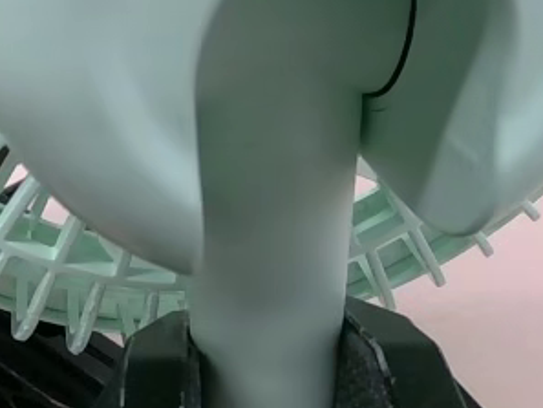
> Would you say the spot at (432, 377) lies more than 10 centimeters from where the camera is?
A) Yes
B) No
B
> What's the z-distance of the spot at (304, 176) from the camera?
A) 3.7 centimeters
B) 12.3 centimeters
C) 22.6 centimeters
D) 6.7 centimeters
D
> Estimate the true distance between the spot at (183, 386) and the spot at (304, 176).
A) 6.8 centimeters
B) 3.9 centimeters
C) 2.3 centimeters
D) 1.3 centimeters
C
